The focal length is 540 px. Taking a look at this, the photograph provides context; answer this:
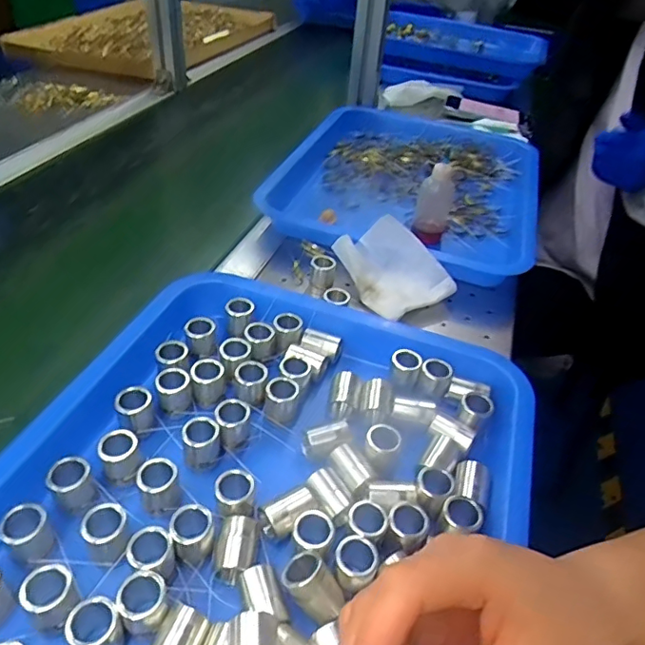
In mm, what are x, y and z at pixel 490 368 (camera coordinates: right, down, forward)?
(129, 35, 416)

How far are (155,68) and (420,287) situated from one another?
2.217ft

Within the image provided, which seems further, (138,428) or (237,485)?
(138,428)

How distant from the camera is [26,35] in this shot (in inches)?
40.48

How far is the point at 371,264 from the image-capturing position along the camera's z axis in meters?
0.534

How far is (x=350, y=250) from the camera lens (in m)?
0.533

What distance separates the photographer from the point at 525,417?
38.6 cm

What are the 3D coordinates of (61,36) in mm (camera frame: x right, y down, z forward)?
(-517, -566, 1075)

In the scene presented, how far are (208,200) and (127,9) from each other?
0.575 metres

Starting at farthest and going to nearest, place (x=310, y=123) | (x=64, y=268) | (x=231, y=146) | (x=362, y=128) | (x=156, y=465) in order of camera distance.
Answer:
(x=310, y=123) → (x=231, y=146) → (x=362, y=128) → (x=64, y=268) → (x=156, y=465)

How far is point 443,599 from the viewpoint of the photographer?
19.1 cm

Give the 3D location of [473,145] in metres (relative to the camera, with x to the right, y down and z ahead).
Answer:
(0.221, -0.260, 0.794)

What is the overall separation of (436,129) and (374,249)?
1.223ft

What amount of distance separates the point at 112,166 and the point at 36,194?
0.107 m

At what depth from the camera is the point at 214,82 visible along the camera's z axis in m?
0.972

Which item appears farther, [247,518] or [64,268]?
[64,268]

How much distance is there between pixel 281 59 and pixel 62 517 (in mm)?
1277

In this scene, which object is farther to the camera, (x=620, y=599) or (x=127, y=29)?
(x=127, y=29)

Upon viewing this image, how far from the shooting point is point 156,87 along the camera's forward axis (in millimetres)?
918

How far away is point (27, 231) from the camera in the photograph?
576 mm

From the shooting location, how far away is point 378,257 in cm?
53.5

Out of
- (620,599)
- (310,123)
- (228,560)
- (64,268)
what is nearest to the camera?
(620,599)

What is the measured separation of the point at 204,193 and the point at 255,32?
0.542 m
